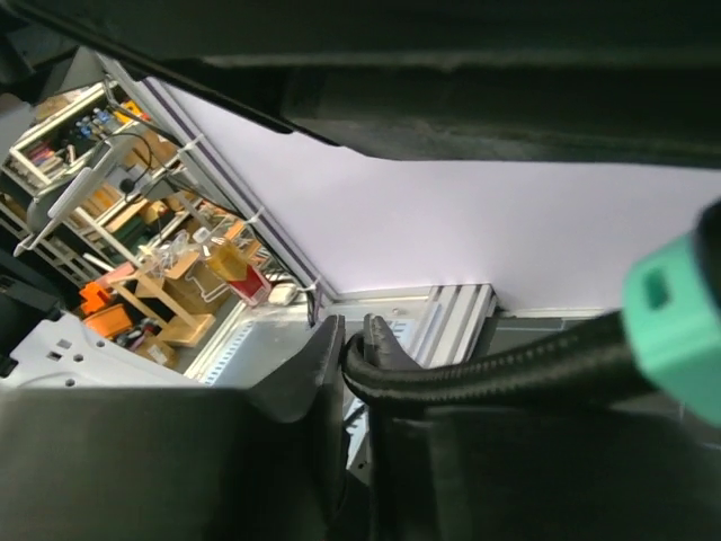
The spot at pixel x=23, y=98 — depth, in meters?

0.176 m

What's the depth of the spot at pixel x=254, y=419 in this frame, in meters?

0.041 m

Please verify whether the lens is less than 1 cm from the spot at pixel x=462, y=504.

nope

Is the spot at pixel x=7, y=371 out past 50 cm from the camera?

nope

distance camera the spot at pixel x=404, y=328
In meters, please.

0.596 m

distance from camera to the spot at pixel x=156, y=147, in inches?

25.8 in

